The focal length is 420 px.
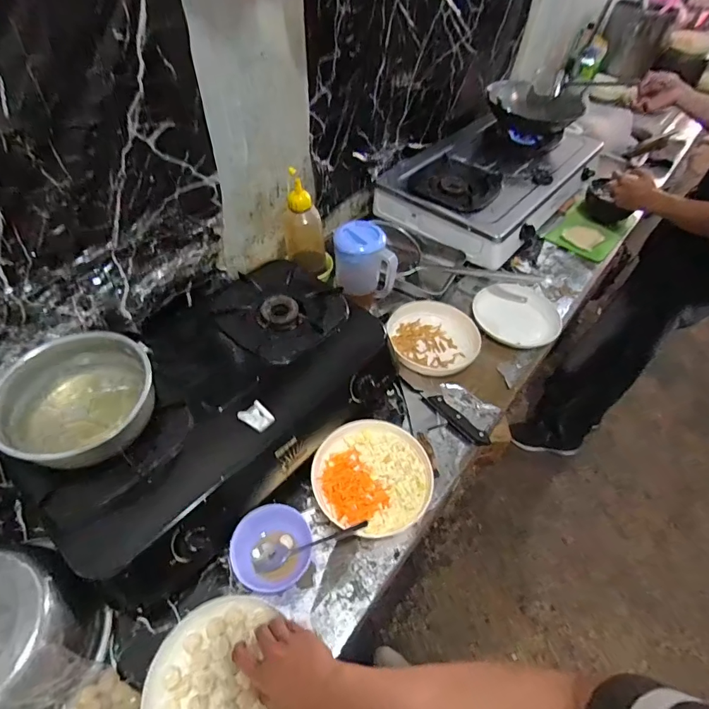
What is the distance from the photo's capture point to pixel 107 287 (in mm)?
682

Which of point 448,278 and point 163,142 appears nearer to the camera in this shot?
point 163,142

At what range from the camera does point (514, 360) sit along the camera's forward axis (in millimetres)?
895

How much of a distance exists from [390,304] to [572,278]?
50.9 centimetres

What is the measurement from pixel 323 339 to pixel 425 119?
0.847m

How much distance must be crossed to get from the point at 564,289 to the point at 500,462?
80.5 centimetres

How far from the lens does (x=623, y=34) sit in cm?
195.6

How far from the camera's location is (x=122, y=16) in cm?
53.1

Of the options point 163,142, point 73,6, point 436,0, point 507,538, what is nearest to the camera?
point 73,6

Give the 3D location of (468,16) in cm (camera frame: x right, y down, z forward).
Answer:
(30.7, -91.0, 113.9)

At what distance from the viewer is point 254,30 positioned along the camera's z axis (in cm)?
68.7

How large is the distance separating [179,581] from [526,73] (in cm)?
186.7

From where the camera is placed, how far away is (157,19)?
55.7cm

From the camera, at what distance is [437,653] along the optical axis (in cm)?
127.7

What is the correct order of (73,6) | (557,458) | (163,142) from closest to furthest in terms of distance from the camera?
(73,6) < (163,142) < (557,458)

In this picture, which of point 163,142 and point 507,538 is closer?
point 163,142

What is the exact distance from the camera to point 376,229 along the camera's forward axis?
2.832 ft

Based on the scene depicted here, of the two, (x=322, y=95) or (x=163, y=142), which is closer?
(x=163, y=142)

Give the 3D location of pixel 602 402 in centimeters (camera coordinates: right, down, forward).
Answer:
(88.7, 17.3, 151.5)

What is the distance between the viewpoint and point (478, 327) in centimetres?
92.0

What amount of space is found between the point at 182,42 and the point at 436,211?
65.7cm

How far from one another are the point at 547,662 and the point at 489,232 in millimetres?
1256

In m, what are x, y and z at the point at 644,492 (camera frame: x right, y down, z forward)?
(1.108, 0.528, 1.619)
